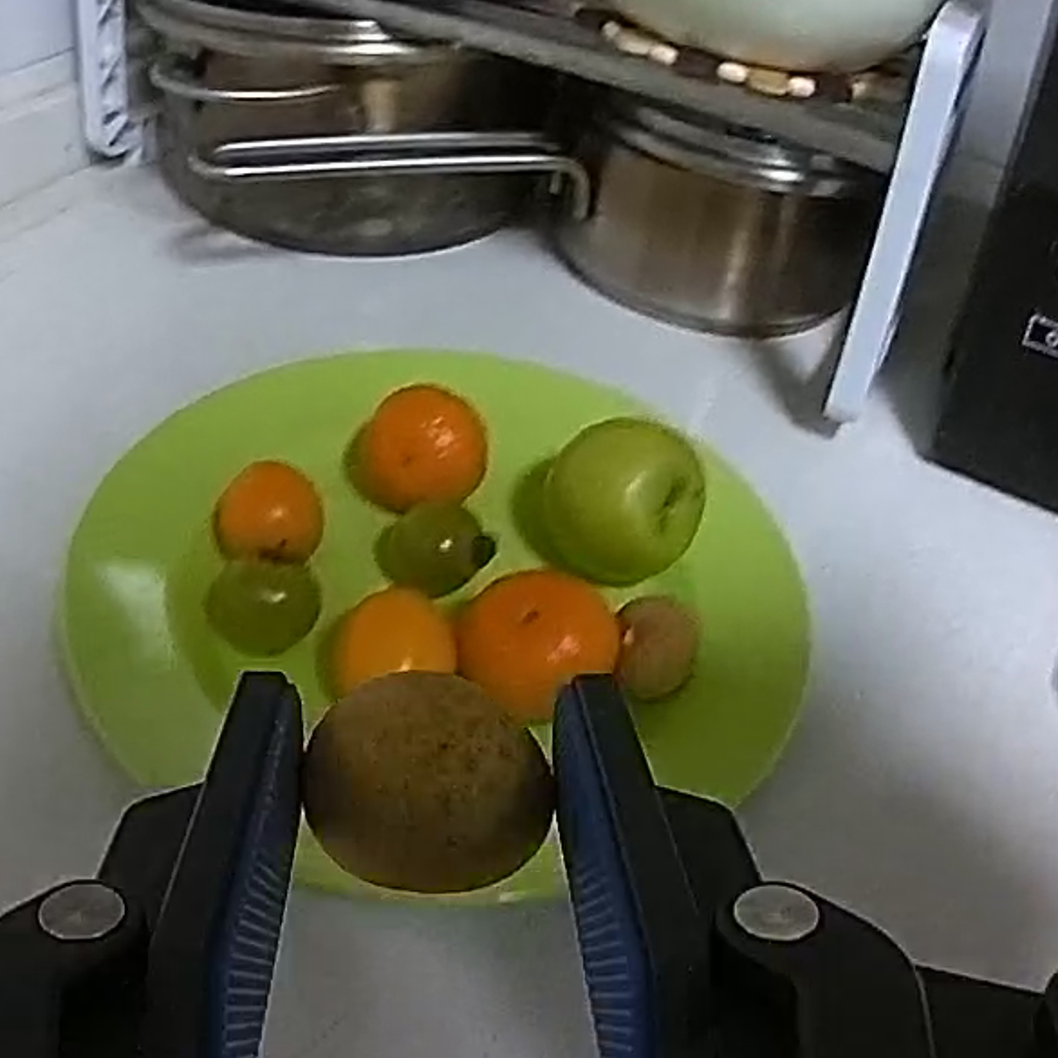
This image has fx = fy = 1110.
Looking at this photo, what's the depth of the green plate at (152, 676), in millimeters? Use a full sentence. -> Relative to the camera, the green plate at (152, 676) sits at a depth of 290 millimeters.
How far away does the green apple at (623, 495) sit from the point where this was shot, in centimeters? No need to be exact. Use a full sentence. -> Seen from the camera, the green apple at (623, 495) lies at a depth of 32 centimeters.
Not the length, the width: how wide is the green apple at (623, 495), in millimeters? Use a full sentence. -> The real-world width of the green apple at (623, 495) is close to 51 millimeters.
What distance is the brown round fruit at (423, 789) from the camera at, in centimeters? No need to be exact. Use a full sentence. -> The z-distance from the camera to the brown round fruit at (423, 789) is 11 centimeters.
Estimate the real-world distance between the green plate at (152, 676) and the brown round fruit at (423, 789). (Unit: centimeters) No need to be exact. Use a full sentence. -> Taking depth into account, the green plate at (152, 676) and the brown round fruit at (423, 789) are 20 centimeters apart.
